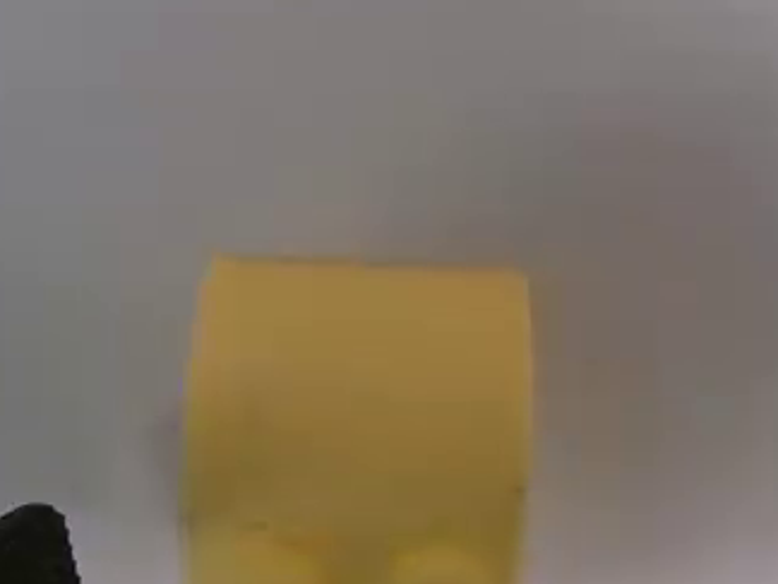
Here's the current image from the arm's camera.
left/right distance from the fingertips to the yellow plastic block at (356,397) left: 0.6 inches
